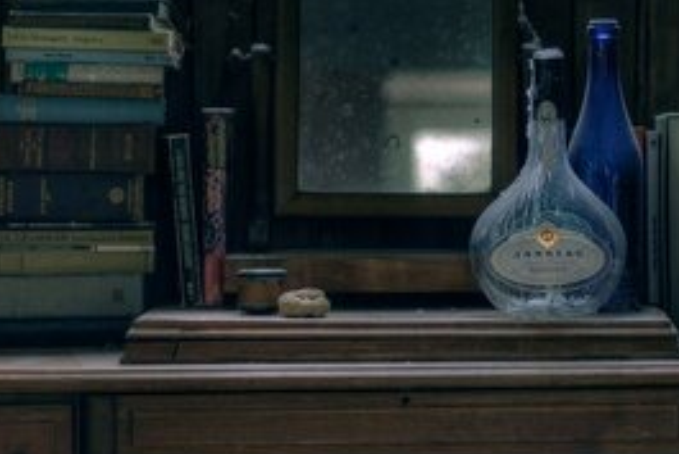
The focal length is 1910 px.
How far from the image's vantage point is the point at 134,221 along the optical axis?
264cm

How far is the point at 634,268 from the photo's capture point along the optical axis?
265 centimetres

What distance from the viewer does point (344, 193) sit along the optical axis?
2.79 metres

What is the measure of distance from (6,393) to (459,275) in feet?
2.28

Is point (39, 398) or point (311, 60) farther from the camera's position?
point (311, 60)

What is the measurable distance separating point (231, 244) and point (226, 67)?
0.86ft

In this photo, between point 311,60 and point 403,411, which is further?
point 311,60

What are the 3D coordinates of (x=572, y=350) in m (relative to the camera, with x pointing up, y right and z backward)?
(-0.15, 0.28, -2.31)

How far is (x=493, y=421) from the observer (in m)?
2.27

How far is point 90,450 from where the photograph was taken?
231 centimetres

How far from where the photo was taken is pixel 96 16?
2.63m

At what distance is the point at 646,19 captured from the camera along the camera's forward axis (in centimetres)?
281

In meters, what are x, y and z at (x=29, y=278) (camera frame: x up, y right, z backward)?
(-0.07, -0.42, -2.61)

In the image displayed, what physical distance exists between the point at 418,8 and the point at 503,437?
76 centimetres

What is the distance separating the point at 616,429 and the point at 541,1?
2.60 feet

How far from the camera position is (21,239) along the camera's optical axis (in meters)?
2.62

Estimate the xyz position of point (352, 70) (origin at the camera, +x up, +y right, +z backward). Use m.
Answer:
(0.23, 0.02, -2.78)

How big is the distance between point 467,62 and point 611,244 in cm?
46

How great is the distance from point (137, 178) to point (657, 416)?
81 centimetres

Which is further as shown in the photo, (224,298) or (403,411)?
(224,298)

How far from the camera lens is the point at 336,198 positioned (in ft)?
9.14
